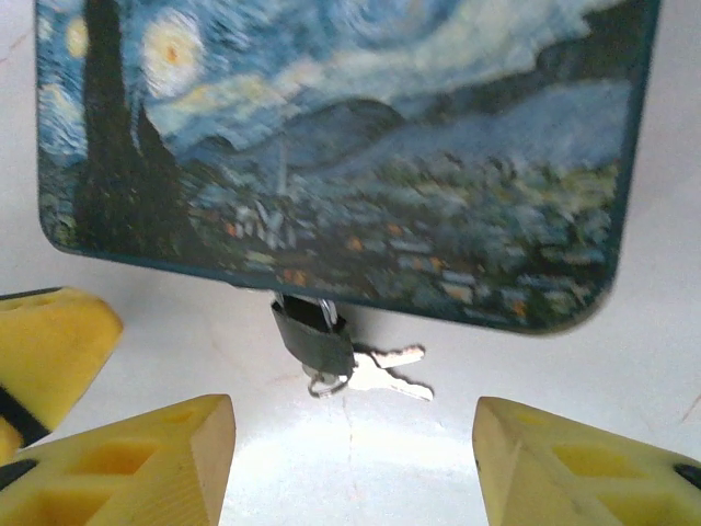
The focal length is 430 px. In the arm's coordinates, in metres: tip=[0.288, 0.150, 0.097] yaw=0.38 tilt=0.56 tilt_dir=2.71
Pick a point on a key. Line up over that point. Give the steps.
Key: pixel (370, 374)
Where the gripper would land: (438, 335)
Offset right in the image ≈ -0.029 m
Offset up in the image ≈ -0.020 m
Image right, in the arm's axes = (cos(yaw), sin(yaw)) = (cos(0.38), sin(0.38)) = (0.929, 0.371)
Image up, in the arm's axes = (-sin(yaw), cos(yaw)) = (-0.371, 0.929)
Move = offset right * image right + offset up * image up = -0.029 * (0.929, 0.371) + (-0.020) * (-0.371, 0.929) = (-0.020, -0.029) m
New position = tip + move = (0.288, 0.150) + (-0.020, -0.029) = (0.268, 0.121) m
Length of the move = sqrt((-0.020)^2 + (-0.029)^2) = 0.035 m
Lined up already (within 0.02 m)? 0.035 >= 0.02, so no
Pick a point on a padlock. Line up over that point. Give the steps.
Padlock: pixel (319, 339)
Where the gripper would land: (438, 335)
Offset right in the image ≈ -0.037 m
Offset up in the image ≈ 0.002 m
Image right, in the arm's axes = (cos(yaw), sin(yaw)) = (cos(0.38), sin(0.38)) = (0.929, 0.371)
Image up, in the arm's axes = (-sin(yaw), cos(yaw)) = (-0.371, 0.929)
Move = offset right * image right + offset up * image up = -0.037 * (0.929, 0.371) + 0.002 * (-0.371, 0.929) = (-0.035, -0.012) m
New position = tip + move = (0.288, 0.150) + (-0.035, -0.012) = (0.253, 0.138) m
Length of the move = sqrt((-0.035)^2 + (-0.012)^2) = 0.037 m
Lined up already (within 0.02 m)? 0.037 >= 0.02, so no
